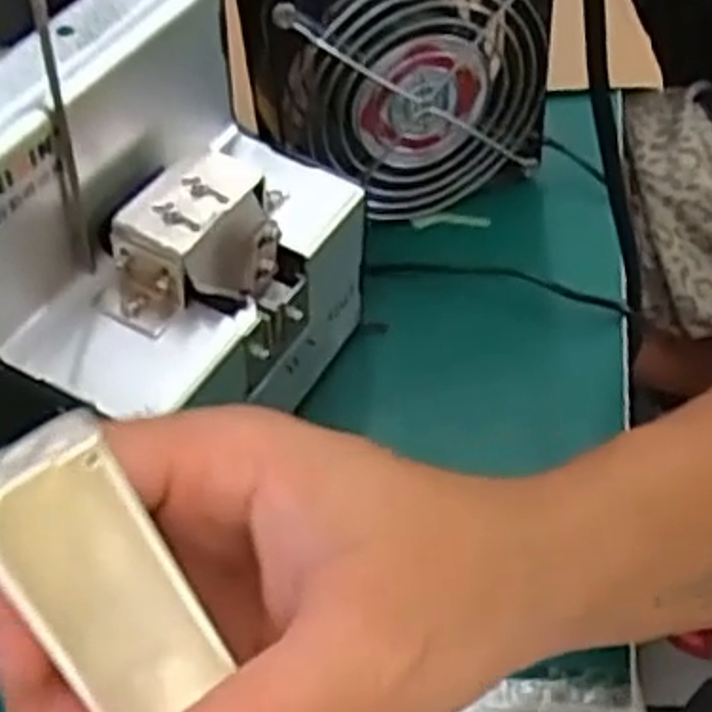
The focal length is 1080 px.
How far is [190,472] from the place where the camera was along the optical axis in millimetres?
225

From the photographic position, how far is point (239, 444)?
0.232 m

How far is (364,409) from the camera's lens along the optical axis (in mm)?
444

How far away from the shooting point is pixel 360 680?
20.3 cm

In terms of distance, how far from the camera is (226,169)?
348 millimetres

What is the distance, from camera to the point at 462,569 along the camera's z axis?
233mm

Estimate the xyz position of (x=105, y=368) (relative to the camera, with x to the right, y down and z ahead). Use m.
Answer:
(-0.073, 0.004, 0.328)

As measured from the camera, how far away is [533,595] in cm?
23.7

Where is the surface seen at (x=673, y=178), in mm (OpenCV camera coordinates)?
(230, -128, 758)

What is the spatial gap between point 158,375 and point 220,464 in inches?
4.27

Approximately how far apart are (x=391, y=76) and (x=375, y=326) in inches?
3.87

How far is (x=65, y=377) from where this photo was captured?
0.325 m

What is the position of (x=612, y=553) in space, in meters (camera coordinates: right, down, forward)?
(0.063, 0.049, 0.259)

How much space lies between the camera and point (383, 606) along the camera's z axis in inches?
8.46

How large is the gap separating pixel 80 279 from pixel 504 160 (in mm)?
209
